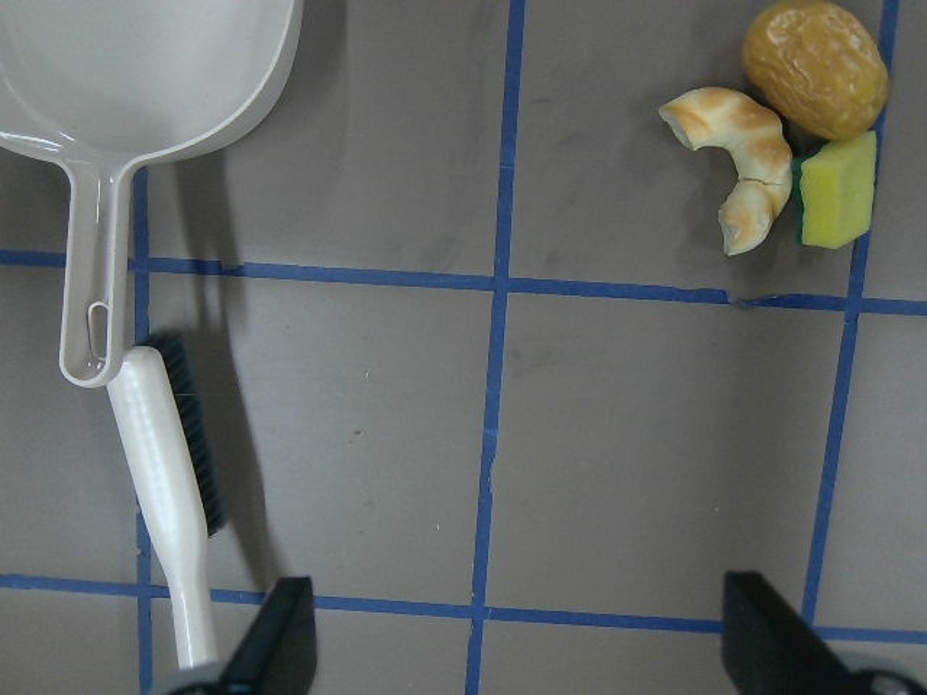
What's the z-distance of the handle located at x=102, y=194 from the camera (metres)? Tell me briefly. Maybe 0.385 m.
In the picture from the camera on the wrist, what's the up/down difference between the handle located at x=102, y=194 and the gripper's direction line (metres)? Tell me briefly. Looks like 0.123 m up.
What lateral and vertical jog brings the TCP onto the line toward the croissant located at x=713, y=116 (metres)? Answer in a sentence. Correction is 0.135 m right and 0.173 m up.
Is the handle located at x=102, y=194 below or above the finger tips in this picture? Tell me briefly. In the picture, the handle located at x=102, y=194 is above the finger tips.
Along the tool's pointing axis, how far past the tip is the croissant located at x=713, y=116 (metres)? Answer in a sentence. That'd be 0.267 m.
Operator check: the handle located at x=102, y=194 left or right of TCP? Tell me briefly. Left, I think.
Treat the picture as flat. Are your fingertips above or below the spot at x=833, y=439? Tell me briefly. In the picture, the fingertips are below the spot at x=833, y=439.
